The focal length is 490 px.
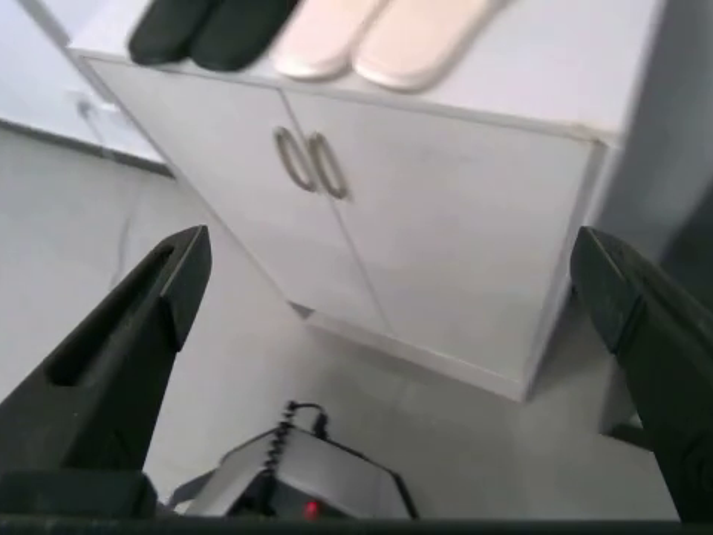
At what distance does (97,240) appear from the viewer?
1.25 m

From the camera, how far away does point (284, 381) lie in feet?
3.31

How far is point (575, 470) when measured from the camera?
830mm

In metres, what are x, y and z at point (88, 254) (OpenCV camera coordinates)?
(-0.685, -0.032, 1.243)

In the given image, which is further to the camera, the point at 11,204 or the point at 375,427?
the point at 11,204

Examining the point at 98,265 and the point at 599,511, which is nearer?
the point at 599,511

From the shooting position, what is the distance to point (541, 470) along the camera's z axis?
843mm

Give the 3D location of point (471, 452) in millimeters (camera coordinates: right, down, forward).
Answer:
(212, 340, 885)

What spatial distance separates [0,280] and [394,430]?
112.4cm

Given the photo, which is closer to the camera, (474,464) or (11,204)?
(474,464)

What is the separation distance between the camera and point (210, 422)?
3.353 feet

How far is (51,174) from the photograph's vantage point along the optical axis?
1.36 meters

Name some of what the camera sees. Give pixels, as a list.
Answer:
- doors (484,223)

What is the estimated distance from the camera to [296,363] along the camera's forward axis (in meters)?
1.01

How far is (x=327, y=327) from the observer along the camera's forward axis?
1.02 metres

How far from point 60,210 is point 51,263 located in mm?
152

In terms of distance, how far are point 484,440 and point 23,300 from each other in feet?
3.88

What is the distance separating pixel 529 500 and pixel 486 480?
77 millimetres
